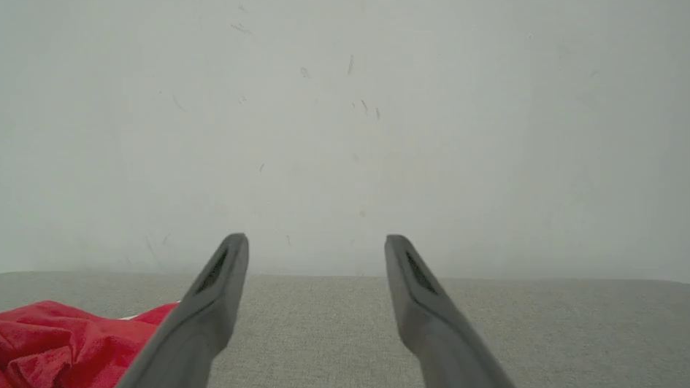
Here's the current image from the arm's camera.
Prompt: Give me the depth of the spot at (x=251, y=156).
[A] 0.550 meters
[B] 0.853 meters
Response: A

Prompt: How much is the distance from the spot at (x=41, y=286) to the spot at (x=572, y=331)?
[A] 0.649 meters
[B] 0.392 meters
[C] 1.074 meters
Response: A

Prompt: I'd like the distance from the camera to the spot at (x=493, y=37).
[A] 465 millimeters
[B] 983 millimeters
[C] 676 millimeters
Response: A

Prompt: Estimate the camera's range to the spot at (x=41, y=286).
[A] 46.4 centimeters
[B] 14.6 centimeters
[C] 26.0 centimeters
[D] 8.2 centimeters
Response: A

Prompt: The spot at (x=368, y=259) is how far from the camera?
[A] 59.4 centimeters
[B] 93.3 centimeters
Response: A

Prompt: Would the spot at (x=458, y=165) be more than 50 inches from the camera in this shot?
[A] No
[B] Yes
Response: A

